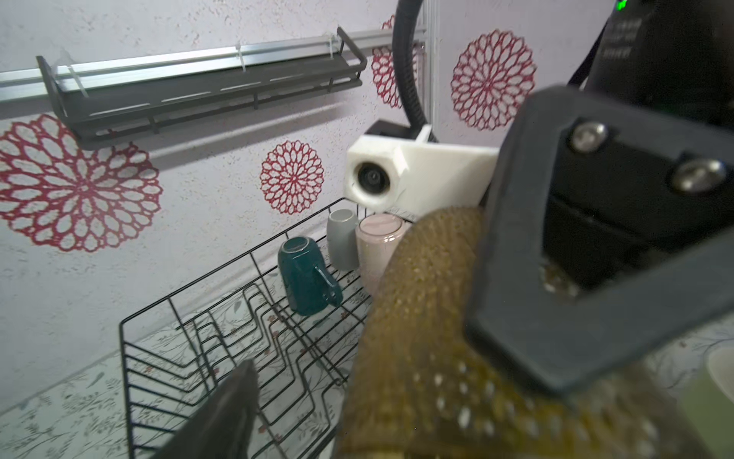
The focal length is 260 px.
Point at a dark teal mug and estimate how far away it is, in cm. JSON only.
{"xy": [312, 287], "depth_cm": 42.0}
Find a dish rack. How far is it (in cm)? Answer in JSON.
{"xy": [177, 362], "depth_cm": 43.0}
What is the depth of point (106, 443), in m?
0.341
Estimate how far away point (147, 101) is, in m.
0.351
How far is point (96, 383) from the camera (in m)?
0.414
